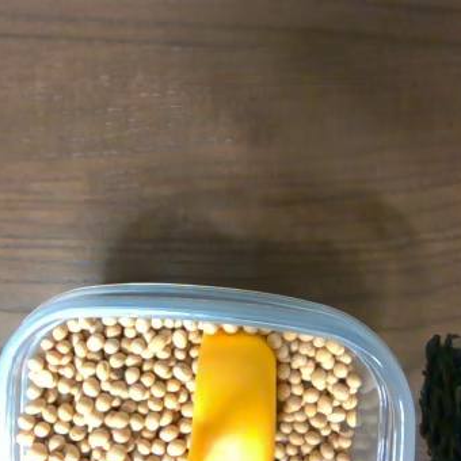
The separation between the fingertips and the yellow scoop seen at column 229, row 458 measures 8 cm.
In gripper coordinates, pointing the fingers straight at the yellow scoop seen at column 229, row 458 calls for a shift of 2 cm right and 7 cm down.
